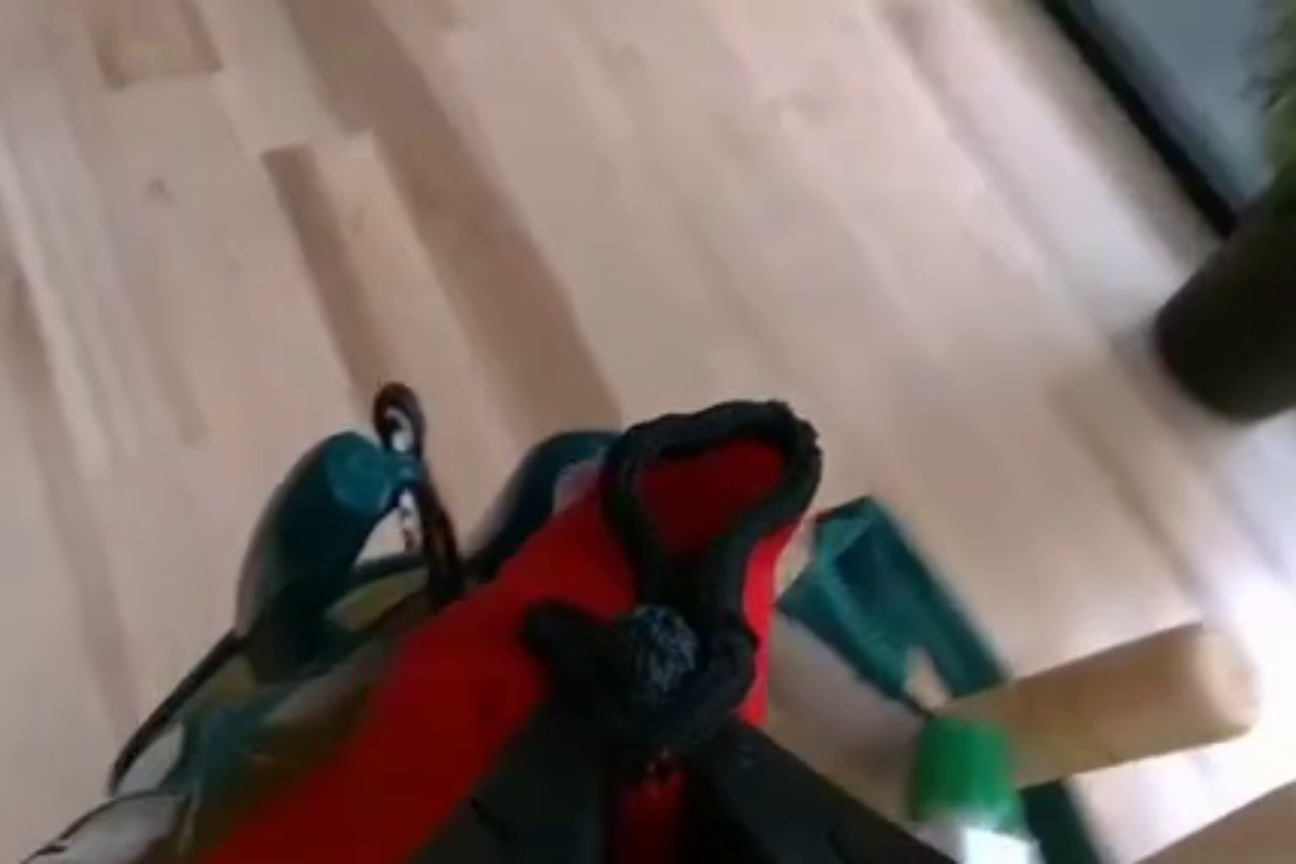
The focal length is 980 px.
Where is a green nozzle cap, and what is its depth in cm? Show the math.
Position in the image: (965, 765)
Edges: (917, 766), (1012, 780)
Apparent size = sqrt((1012 - 917)^2 + (780 - 766)^2) = 96 px
Physical size ≈ 1.3 cm
Distance = focal length * physical size / apparent size = 980 * 1.3 / 96 = 13.3 cm
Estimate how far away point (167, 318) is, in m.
0.327
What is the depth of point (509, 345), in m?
0.352
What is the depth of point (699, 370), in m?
0.366
